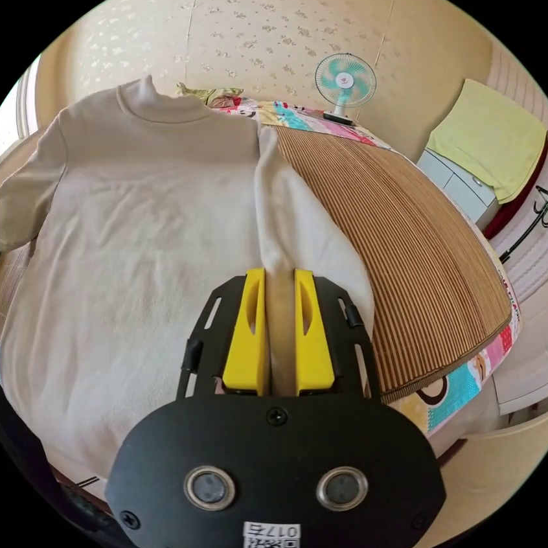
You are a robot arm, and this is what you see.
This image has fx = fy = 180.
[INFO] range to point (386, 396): 0.14 m
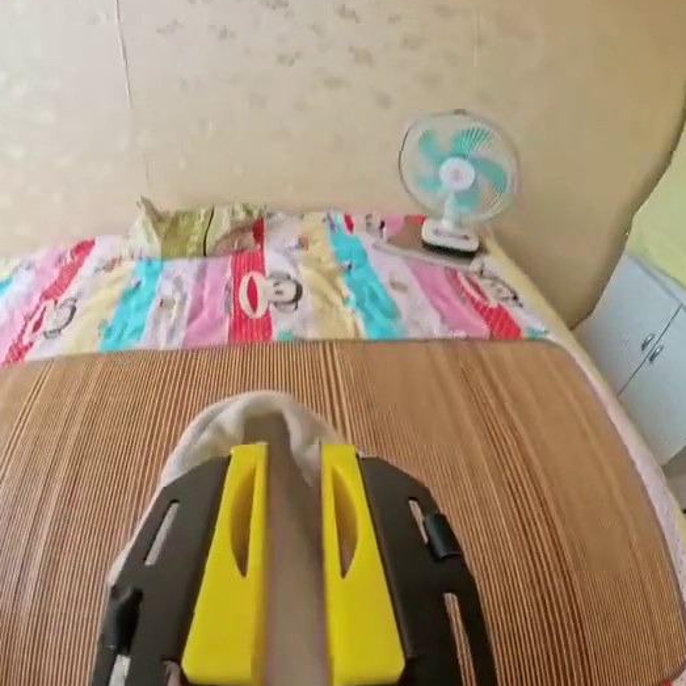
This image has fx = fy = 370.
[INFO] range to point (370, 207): 1.63 m
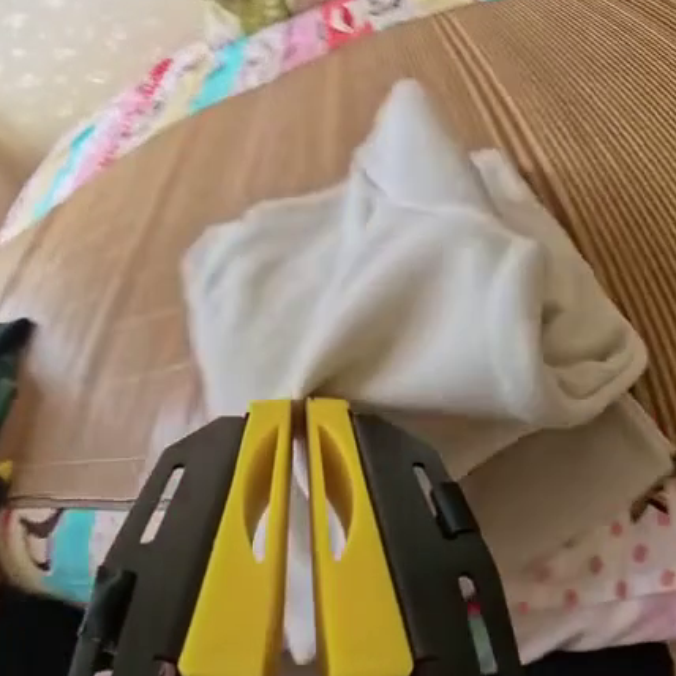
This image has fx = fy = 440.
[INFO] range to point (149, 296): 0.58 m
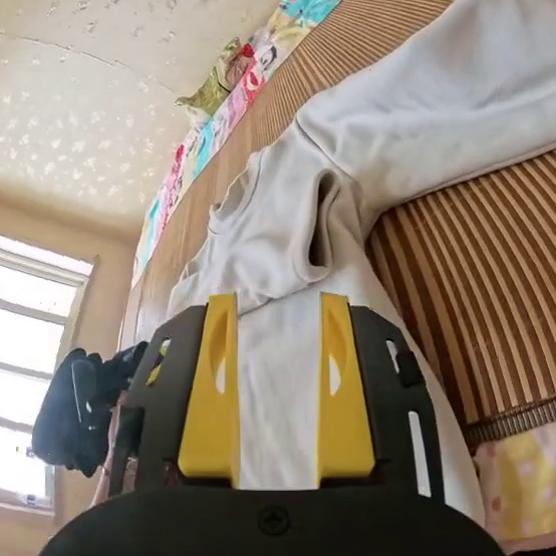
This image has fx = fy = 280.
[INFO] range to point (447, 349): 0.16 m
